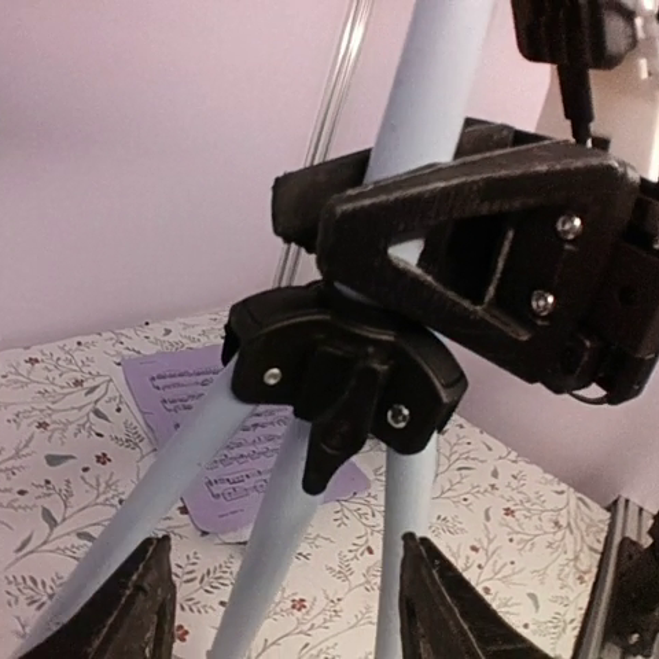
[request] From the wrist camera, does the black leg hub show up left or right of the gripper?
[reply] right
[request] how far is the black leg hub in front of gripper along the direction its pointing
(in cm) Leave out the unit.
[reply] 2
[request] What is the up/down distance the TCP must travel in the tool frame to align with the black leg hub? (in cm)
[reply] up 3
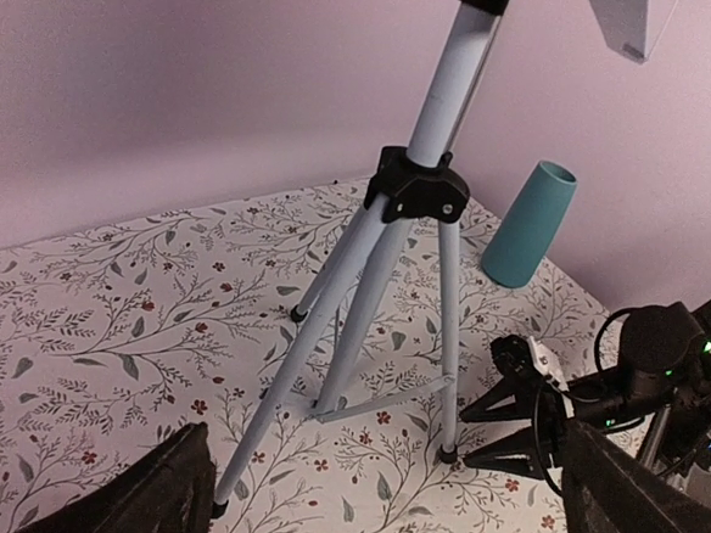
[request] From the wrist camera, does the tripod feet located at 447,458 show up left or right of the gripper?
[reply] right
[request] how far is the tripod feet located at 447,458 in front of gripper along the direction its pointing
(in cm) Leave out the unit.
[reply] 20
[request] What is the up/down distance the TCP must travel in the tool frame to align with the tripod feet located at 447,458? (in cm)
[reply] down 29
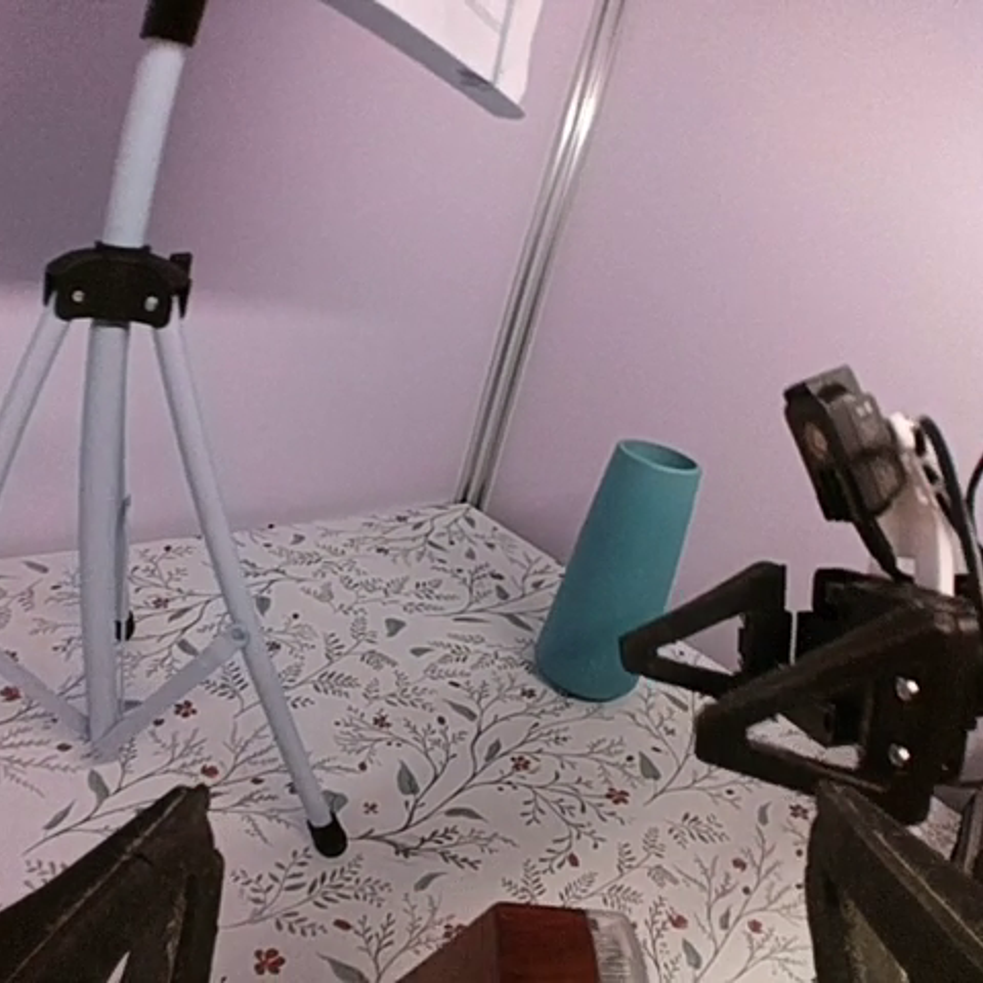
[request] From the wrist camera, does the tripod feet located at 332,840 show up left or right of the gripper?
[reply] left
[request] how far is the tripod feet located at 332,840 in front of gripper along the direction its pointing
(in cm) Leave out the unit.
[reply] 17
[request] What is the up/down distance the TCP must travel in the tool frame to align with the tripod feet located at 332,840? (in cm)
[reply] down 25
